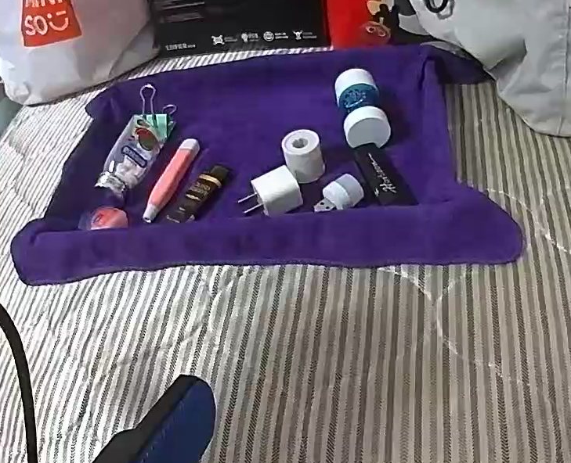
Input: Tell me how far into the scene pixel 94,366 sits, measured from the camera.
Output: I'd estimate 32.2 cm.
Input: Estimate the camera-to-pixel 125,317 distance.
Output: Around 34.3 cm.
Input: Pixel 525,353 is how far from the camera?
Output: Pixel 525,353 sits about 25.8 cm away.
